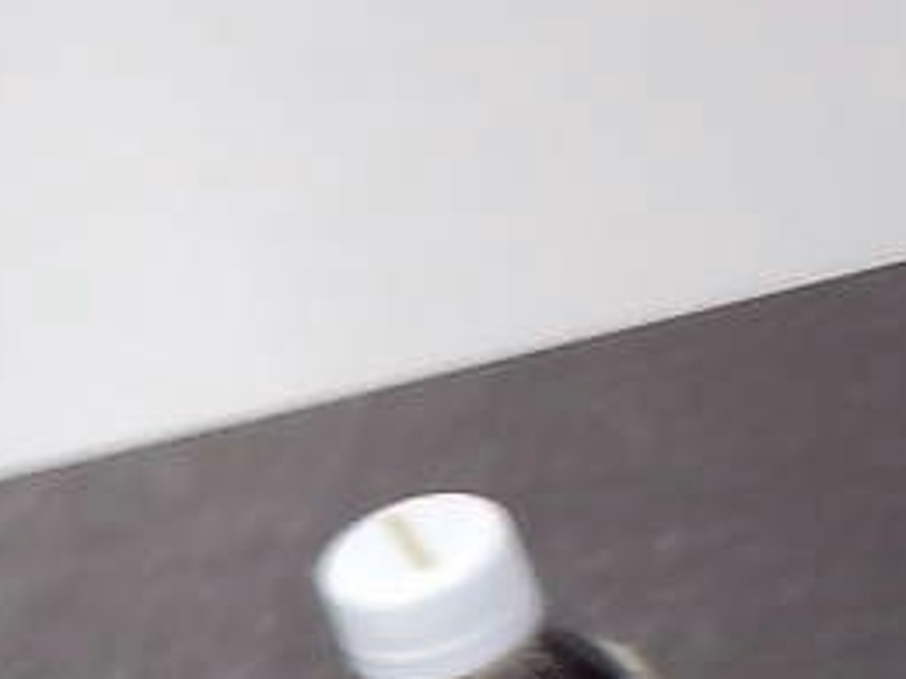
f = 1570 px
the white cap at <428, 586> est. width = 0.032 m
